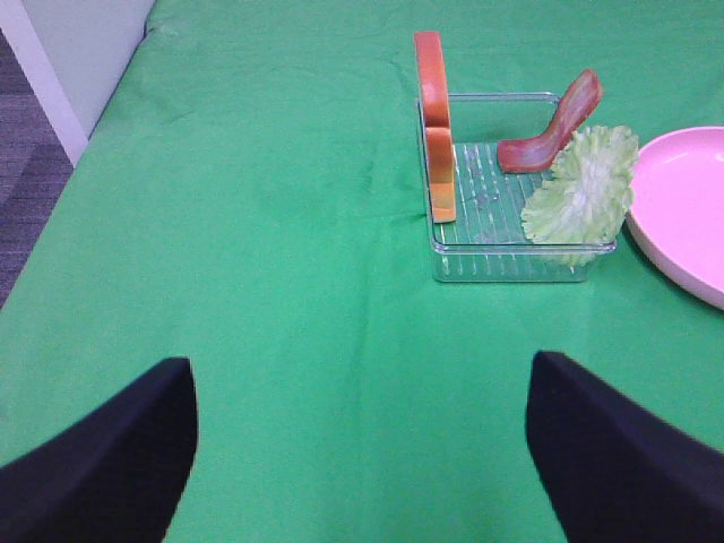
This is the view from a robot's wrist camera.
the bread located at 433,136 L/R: Right.
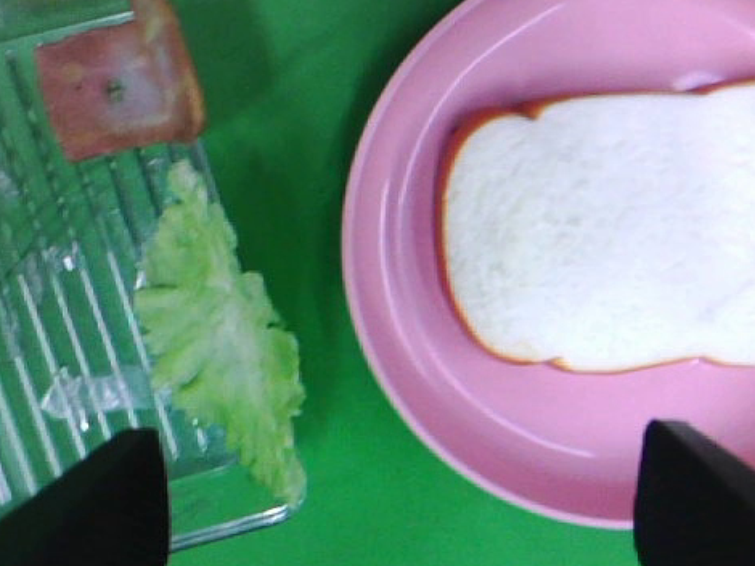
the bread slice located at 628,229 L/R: Right.
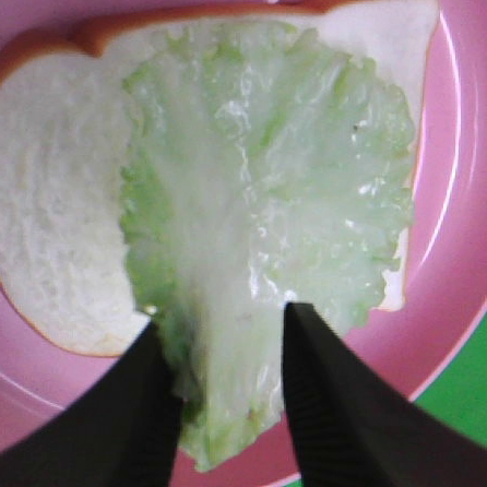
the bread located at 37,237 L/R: Left.
